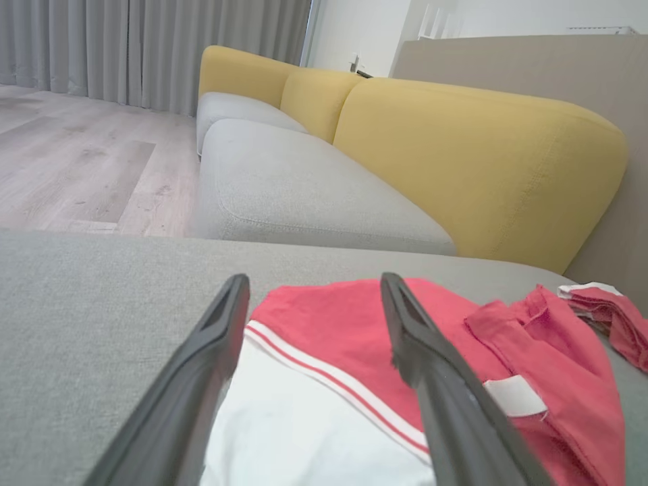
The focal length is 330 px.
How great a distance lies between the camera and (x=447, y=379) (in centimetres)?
7.0

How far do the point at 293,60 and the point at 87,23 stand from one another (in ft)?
5.903

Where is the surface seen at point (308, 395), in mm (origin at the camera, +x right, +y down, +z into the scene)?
(-10, 101, 213)

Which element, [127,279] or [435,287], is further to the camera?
[435,287]

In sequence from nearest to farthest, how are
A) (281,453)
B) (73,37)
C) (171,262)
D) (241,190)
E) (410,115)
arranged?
(281,453) < (171,262) < (241,190) < (410,115) < (73,37)

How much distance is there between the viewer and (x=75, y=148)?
1634 mm

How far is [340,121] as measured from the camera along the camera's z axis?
1.608 m

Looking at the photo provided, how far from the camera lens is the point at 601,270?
0.829 meters

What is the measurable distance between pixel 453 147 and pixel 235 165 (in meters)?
0.578

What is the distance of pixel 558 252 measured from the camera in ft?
2.710

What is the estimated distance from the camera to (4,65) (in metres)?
2.584

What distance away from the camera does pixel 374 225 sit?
69.0 cm

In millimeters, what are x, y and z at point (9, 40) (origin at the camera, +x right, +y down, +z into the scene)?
(-2571, -1670, 2544)

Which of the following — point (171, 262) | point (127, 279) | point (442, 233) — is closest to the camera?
point (127, 279)

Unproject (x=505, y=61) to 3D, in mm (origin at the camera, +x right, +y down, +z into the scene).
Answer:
(632, -630, 1171)

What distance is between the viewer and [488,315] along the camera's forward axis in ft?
0.820

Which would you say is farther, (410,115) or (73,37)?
(73,37)

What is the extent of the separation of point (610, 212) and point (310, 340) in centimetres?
94.0

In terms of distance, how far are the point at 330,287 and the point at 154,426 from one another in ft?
0.741

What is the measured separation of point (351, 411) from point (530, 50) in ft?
4.312

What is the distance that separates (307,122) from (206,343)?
204.6 centimetres

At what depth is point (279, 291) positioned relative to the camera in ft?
0.925
